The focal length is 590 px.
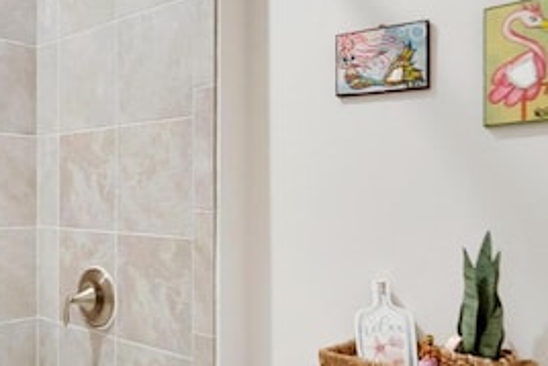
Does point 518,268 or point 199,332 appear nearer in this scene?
point 518,268

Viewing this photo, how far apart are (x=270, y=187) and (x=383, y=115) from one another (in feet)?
1.02

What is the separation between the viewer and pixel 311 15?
4.31 feet

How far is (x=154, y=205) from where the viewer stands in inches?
58.7

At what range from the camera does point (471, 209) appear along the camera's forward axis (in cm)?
111

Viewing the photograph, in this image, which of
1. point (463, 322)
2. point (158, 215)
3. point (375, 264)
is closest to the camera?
point (463, 322)

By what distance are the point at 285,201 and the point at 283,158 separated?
97 mm

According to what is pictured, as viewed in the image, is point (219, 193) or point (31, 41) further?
point (31, 41)

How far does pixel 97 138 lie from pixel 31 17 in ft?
1.68

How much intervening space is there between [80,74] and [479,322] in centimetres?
125

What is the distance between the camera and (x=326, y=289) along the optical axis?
1281mm

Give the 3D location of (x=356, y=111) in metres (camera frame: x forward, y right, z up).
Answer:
(1.25, 0.16, 0.15)

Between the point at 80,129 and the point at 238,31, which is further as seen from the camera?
the point at 80,129

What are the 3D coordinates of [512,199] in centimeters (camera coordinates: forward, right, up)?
(108, 40, -3)

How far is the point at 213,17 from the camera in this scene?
53.7 inches

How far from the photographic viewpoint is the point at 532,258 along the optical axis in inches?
41.7

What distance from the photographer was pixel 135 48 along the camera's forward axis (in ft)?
5.07

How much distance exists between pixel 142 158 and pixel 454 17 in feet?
2.67

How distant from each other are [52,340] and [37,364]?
0.39ft

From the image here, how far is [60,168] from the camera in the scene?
175 centimetres

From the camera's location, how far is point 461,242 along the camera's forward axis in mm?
1120

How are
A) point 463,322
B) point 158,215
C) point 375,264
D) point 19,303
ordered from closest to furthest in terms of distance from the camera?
point 463,322 → point 375,264 → point 158,215 → point 19,303

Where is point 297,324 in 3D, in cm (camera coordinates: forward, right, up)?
(132, 4, -31)
